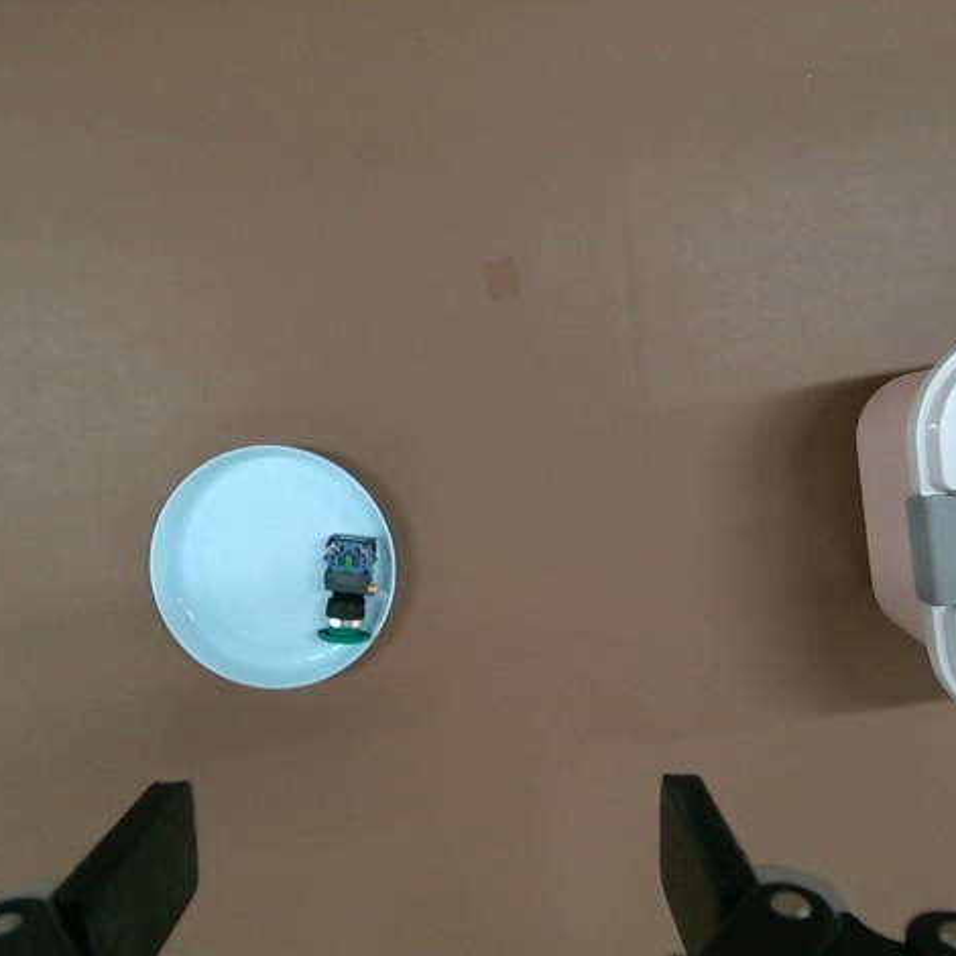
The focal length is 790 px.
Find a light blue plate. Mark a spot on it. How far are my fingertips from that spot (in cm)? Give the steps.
Where the fingertips would meet: pixel (433, 790), depth ≈ 16.4 cm
Light blue plate: pixel (243, 529), depth ≈ 60.3 cm
Ahead = object depth - fingertip depth = 60.3 - 16.4 = 43.9 cm
Right of the fingertips ≈ -17.3 cm
Down from the fingertips ≈ -3.4 cm
Straight-line distance = √(ahead² + right² + down²) = √(43.9² + (-17.3)² + (-3.4)²) = 47.3 cm
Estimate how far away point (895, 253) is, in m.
0.577
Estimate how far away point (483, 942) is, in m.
0.635
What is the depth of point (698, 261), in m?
0.579
